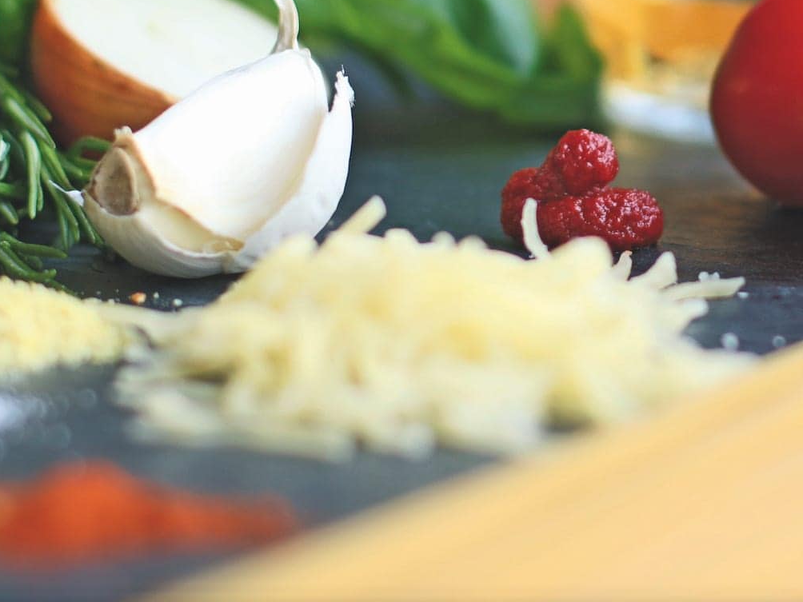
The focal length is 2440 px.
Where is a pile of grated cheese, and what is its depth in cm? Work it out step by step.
Pixel: (425, 346)
Opposite edges: (121, 374), (747, 355)
Apparent size = sqrt((747 - 121)^2 + (374 - 355)^2) = 626 px
Physical size: about 7.1 cm
Distance = focal length * physical size / apparent size = 2440 * 7.1 / 626 = 27.7 cm
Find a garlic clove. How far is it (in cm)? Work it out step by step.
Pixel: (228, 165)
Opposite edges: (117, 251), (342, 73)
Apparent size = sqrt((342 - 117)^2 + (251 - 73)^2) = 287 px
Physical size: about 3.7 cm
Distance = focal length * physical size / apparent size = 2440 * 3.7 / 287 = 31.5 cm
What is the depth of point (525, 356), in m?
0.278
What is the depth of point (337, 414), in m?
0.270
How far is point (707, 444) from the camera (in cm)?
25.9
